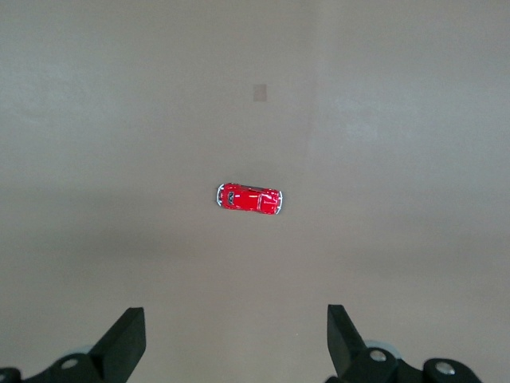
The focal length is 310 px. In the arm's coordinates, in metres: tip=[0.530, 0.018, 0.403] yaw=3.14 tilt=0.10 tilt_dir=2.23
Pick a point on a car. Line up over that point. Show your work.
Car: at (233, 195)
Spot straight below the gripper: (238, 194)
Gap right in the picture ≈ -0.009 m
Gap up in the picture ≈ -0.002 m
Picture right, in the arm's axes = (cos(yaw), sin(yaw)) = (cos(3.14), sin(3.14)) = (-1.000, 0.002)
Picture up, in the arm's axes = (-sin(yaw), cos(yaw)) = (-0.002, -1.000)
Move = gap right · picture right + gap up · picture up = -0.009 · (-1.000, 0.002) + (-0.002) · (-0.002, -1.000) = (0.009, 0.002) m
New position = tip + move = (0.530, 0.018) + (0.009, 0.002) = (0.539, 0.020) m
Distance to move = √(0.009² + 0.002²) = 0.009 m
Lined up to begin with (within 0.02 m)? 0.009 < 0.02, so yes
